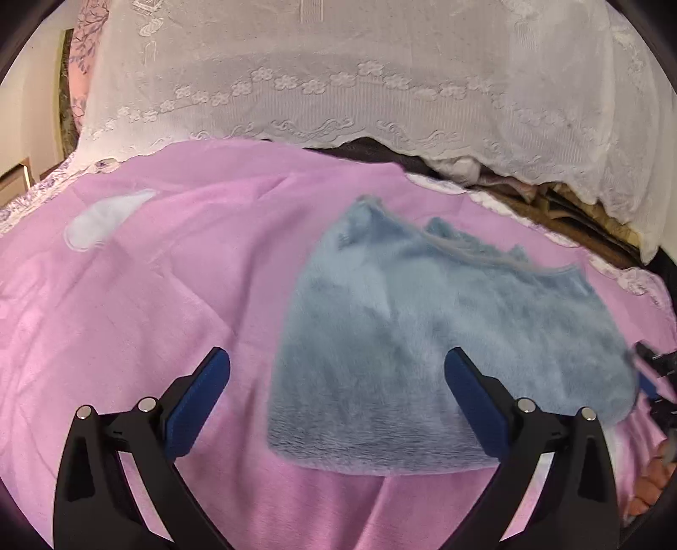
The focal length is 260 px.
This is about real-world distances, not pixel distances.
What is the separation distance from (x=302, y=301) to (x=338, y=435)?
0.075 metres

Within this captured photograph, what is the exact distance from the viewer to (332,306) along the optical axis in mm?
148

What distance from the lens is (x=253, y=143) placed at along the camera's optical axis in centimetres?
43.3

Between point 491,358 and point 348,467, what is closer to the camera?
point 348,467

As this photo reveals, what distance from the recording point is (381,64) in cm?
38.0

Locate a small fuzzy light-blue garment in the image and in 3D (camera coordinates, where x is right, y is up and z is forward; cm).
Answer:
(423, 339), at (5.3, -3.7, 14.8)

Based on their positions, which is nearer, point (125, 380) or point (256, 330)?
point (125, 380)

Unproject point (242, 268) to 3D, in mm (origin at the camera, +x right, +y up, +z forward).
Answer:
(-79, 8, 209)

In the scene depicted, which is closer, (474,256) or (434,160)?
(474,256)

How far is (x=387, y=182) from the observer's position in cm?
36.4

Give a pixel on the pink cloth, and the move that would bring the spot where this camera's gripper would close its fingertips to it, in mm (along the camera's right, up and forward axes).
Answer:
[148,296], offset (-141, 20, 29)

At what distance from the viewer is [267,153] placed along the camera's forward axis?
0.400 metres

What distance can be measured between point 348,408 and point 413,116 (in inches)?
20.84

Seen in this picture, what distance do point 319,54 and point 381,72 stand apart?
0.133 metres

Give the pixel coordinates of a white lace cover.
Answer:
(339, 76)

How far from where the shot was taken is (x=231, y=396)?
131 millimetres

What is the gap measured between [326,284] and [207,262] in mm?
112

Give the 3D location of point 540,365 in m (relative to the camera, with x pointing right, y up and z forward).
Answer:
(0.144, -0.062, 0.134)

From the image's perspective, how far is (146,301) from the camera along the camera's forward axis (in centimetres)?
15.6

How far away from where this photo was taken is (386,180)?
0.367 metres
